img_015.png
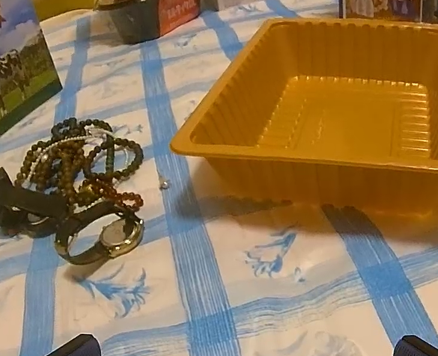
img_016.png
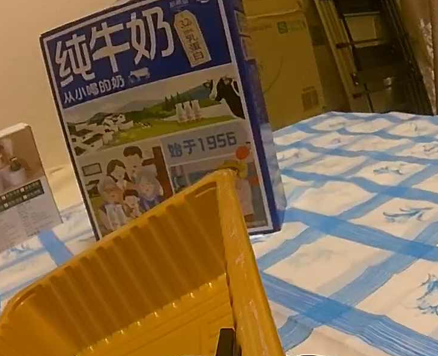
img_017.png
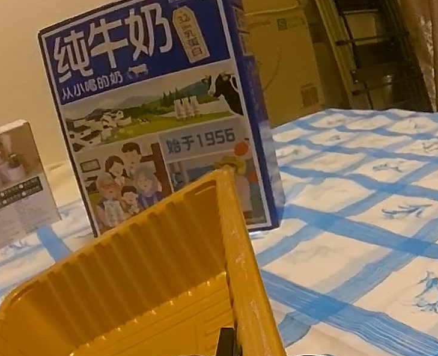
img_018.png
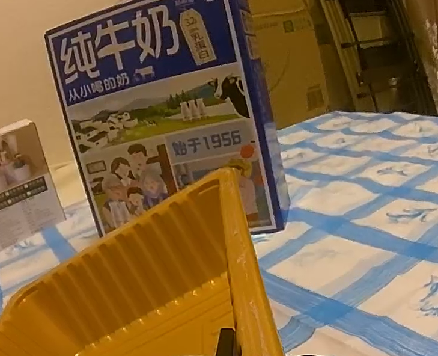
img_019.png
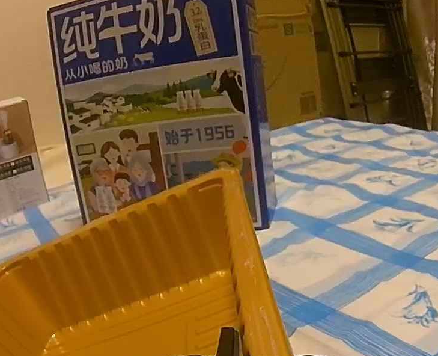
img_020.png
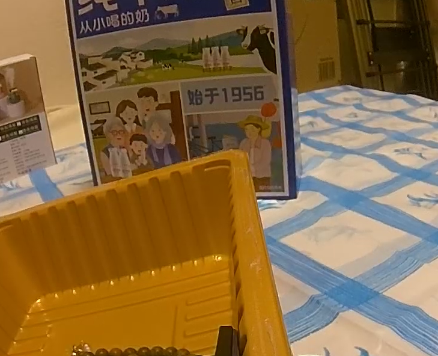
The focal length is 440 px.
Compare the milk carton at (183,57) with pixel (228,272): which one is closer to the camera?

pixel (228,272)

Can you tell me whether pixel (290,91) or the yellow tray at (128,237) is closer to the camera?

yellow tray at (128,237)

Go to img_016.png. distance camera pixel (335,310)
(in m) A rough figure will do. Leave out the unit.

0.30

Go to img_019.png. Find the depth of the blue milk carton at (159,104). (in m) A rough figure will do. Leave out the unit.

0.46

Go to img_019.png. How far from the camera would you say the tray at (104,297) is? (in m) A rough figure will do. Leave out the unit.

0.31

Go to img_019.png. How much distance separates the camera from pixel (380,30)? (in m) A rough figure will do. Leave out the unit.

1.69

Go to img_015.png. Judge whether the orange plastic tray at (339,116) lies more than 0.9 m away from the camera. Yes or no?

No.

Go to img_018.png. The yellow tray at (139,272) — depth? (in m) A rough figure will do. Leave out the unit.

0.32

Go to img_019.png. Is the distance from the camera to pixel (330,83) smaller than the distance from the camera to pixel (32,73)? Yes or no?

No.

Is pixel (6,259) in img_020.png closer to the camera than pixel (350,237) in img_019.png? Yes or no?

Yes.

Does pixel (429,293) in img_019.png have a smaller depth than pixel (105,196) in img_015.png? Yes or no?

Yes.

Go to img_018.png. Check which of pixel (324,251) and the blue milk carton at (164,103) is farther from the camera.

blue milk carton at (164,103)

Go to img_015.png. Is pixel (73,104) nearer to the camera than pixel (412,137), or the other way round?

pixel (412,137)

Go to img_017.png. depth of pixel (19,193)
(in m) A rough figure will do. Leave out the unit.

0.67

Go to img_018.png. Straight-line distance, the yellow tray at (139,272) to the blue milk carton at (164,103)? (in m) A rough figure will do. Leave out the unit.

0.20

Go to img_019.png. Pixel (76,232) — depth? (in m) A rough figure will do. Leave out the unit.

0.31

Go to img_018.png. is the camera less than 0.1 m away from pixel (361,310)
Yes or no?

No.

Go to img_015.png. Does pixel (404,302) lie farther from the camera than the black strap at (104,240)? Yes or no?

No.

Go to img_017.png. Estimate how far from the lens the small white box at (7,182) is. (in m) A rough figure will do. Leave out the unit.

0.66

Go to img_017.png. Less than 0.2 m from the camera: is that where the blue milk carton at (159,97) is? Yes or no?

No.

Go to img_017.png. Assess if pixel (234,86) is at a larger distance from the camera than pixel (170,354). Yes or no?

Yes.

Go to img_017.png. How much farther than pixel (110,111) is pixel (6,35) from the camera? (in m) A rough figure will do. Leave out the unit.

0.68

